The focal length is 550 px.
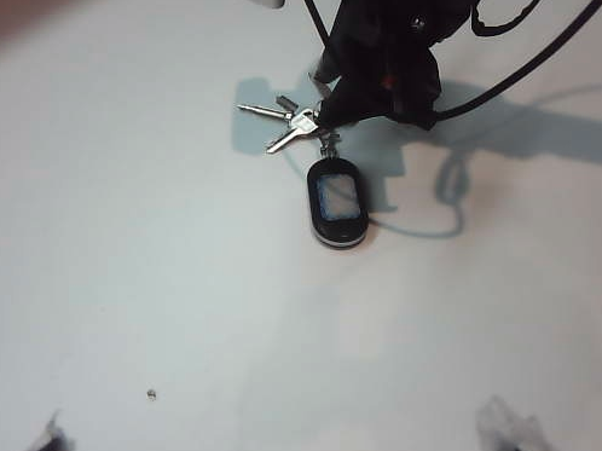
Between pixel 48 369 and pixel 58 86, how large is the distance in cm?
23.2

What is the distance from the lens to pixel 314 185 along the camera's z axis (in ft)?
1.12

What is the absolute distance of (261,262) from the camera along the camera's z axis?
320mm

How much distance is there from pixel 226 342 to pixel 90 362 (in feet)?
0.23

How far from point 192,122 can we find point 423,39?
0.611 ft

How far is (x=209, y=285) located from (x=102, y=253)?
6.9cm

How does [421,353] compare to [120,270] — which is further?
[120,270]

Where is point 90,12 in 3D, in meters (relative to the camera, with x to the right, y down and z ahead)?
(-0.179, -0.181, 0.486)

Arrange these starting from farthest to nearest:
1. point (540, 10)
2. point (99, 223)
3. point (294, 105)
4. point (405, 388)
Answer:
1. point (540, 10)
2. point (294, 105)
3. point (99, 223)
4. point (405, 388)

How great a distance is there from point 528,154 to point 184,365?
0.26 m

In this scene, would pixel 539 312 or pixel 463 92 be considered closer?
pixel 539 312

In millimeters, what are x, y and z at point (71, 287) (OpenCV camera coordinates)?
(-127, 35, 314)

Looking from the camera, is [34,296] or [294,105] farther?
[294,105]

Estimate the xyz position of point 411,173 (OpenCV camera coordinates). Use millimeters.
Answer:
(74, -35, 363)

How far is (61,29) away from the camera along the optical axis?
47.1 centimetres

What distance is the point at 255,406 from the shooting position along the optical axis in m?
0.27

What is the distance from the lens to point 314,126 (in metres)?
0.39

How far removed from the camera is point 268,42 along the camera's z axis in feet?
1.50

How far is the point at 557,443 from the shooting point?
0.822 ft

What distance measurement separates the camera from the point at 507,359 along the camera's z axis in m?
0.28

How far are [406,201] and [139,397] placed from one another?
0.19m

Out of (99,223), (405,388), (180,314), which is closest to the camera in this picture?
(405,388)

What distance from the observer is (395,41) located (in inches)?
10.72
